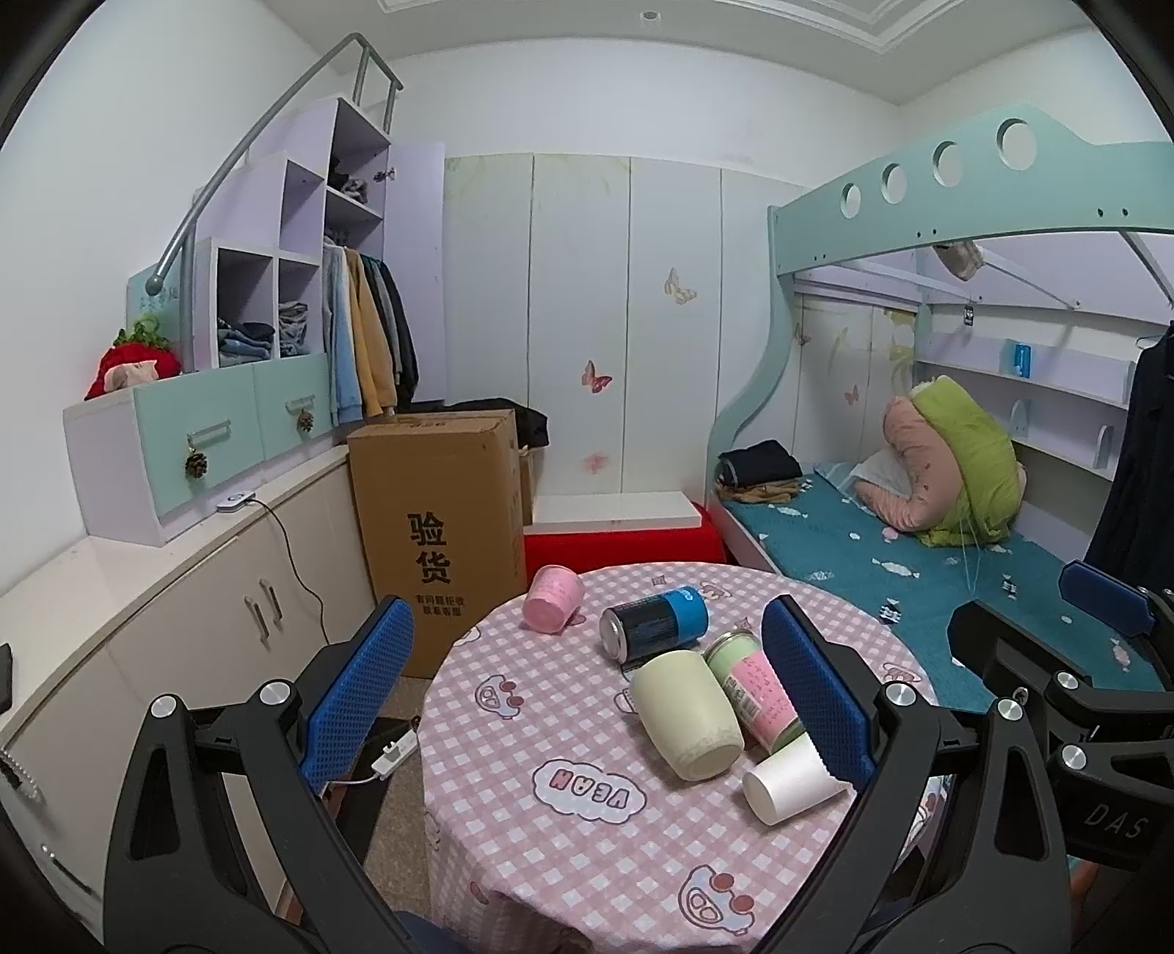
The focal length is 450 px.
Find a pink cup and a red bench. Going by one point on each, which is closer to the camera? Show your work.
Pink cup: at (552, 599), depth: about 52.1 cm
Red bench: at (624, 544), depth: about 160.2 cm
Depths: 52.1 < 160.2
Closer to the camera: pink cup
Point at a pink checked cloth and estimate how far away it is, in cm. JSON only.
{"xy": [514, 845], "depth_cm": 25.1}
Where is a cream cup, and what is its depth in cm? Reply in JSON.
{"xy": [687, 723], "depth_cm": 31.2}
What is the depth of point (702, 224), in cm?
164.7
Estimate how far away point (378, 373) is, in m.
1.295
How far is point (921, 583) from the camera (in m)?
1.029
